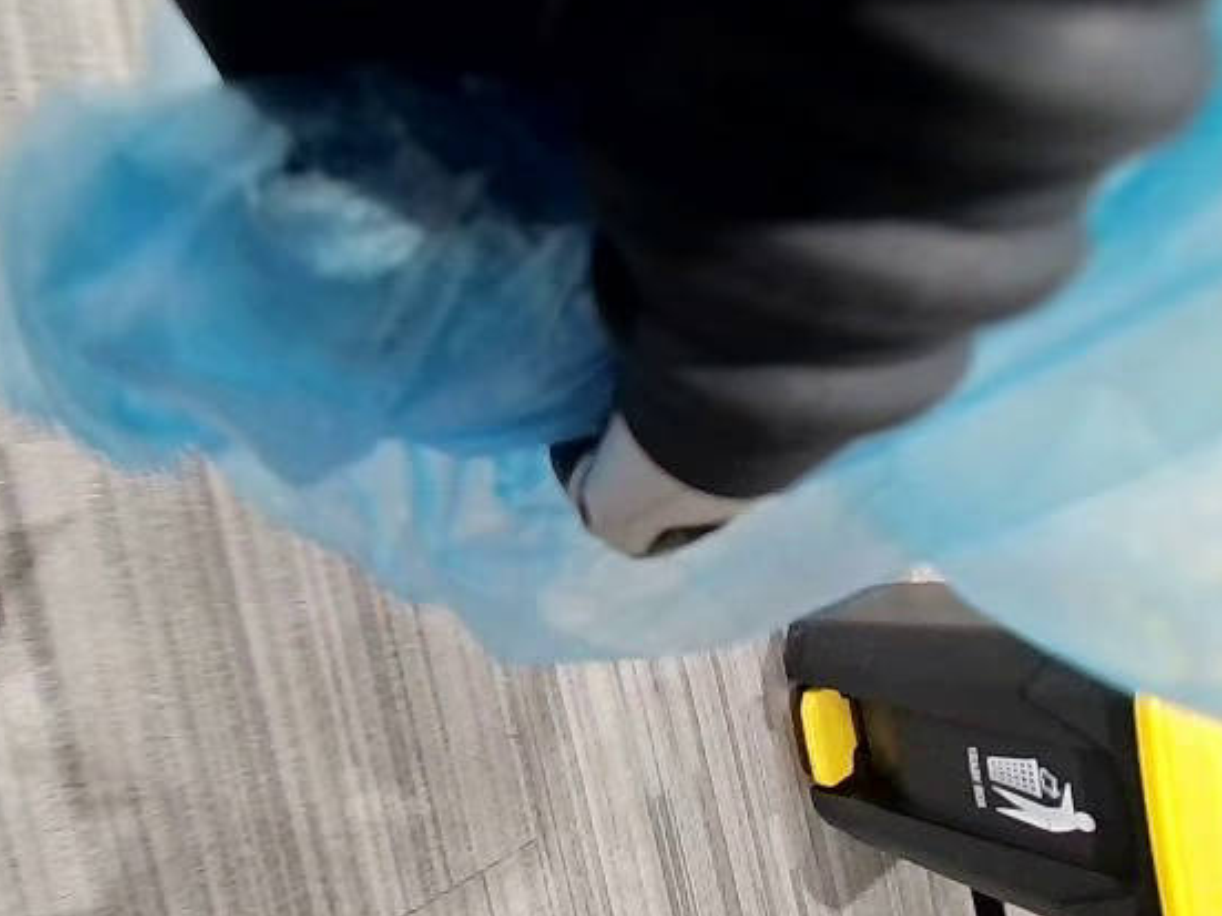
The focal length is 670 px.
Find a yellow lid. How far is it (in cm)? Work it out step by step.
Pixel: (826, 715)
Edges: (822, 690), (837, 784)
Apparent size = sqrt((837 - 822)^2 + (784 - 690)^2) = 95 px
Real size ≈ 12.8 cm
Distance = focal length * real size / apparent size = 670 * 12.8 / 95 = 90.3 cm
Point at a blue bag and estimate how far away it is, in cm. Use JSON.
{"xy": [304, 282], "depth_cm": 8.2}
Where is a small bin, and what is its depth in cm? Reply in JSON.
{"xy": [1067, 795], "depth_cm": 62.6}
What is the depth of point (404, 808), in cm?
63.0
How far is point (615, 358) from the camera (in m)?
0.078
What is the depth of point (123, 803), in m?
0.512
